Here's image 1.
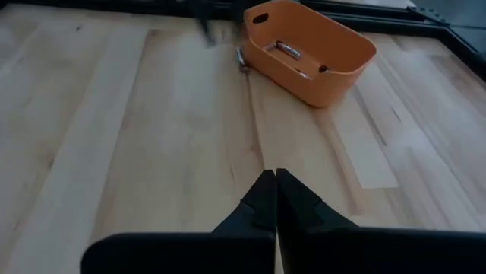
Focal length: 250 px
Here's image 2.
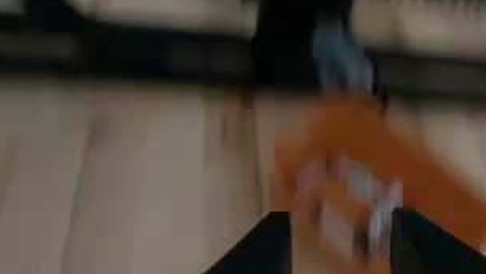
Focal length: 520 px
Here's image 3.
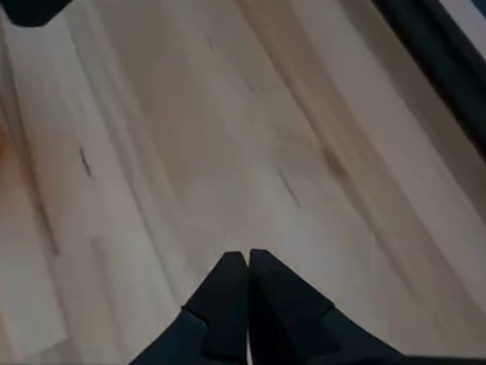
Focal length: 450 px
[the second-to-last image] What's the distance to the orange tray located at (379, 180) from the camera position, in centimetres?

41.2 cm

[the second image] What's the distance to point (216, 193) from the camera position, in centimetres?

40.0 cm

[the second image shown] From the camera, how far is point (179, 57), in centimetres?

48.0 cm

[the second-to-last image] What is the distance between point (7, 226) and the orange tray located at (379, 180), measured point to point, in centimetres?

27.4 cm

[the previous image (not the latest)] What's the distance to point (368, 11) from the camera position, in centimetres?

60.0 cm

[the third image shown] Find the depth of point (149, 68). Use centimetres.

29.9 cm

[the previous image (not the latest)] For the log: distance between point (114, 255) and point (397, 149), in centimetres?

21.7 cm

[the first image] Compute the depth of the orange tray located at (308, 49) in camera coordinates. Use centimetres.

35.7 cm

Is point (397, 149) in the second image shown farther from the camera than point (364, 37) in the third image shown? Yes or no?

Yes

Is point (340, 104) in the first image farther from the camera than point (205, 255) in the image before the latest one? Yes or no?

No

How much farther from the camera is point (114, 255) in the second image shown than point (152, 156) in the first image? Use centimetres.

12.7 cm

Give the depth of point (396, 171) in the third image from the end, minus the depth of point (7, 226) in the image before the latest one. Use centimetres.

-10.5 cm

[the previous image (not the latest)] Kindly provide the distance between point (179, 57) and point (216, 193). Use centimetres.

14.5 cm

